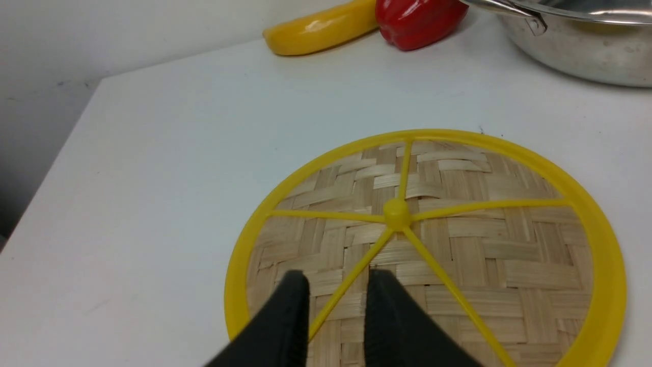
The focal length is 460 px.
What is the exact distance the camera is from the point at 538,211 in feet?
0.845

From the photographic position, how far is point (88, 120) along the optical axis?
0.507 m

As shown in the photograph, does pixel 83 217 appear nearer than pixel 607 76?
No

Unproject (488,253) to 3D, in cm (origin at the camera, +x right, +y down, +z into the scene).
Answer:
(8.3, 3.3, 23.9)

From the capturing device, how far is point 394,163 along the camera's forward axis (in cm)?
31.0

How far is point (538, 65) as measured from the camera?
38.6cm

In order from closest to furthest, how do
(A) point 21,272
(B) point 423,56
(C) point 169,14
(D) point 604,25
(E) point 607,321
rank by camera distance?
1. (E) point 607,321
2. (D) point 604,25
3. (A) point 21,272
4. (B) point 423,56
5. (C) point 169,14

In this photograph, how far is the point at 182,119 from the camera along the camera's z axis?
46.1 centimetres

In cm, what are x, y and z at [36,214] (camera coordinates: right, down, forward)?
(-25.6, 2.2, 40.5)

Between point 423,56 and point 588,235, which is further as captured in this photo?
point 423,56

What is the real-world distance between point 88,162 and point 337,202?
28.4cm

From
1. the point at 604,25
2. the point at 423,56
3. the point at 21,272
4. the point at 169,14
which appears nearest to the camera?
the point at 604,25

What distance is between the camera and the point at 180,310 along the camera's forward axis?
0.295 meters

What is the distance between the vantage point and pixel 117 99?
525 mm

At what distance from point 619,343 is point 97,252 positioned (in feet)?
1.121

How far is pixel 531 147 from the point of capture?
0.321 metres

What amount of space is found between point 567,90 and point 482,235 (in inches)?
7.03

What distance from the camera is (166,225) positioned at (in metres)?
0.355

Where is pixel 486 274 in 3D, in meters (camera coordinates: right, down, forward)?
(0.079, 0.043, 0.231)

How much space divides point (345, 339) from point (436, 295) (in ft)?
0.163

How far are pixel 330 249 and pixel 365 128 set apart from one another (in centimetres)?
14.8

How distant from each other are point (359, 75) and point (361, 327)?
0.914 feet

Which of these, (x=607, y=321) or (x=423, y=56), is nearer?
(x=607, y=321)
